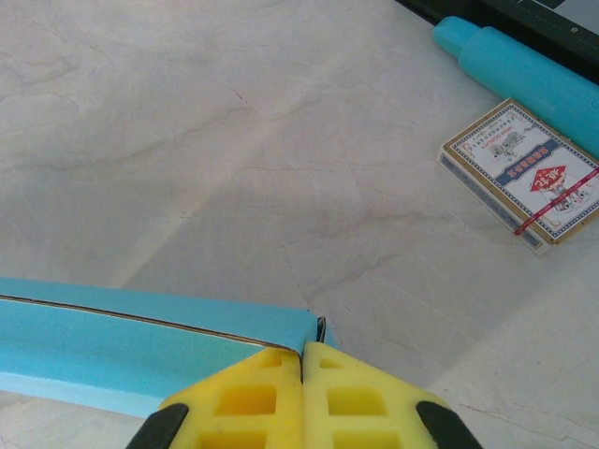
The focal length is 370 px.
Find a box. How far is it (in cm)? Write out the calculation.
Position in the image: (510, 159)
Edge pixels: (476, 122), (584, 224)
Span in the image = √((584 − 476)² + (224 − 122)²) = 149 px
True span ≈ 8.7 cm
Depth = focal length × true span ÷ span in the image = 370 × 8.7 ÷ 149 = 21.6 cm
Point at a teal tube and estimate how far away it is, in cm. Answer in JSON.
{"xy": [510, 69], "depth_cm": 23.8}
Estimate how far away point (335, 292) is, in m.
0.23
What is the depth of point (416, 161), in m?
0.26
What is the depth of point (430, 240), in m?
0.23
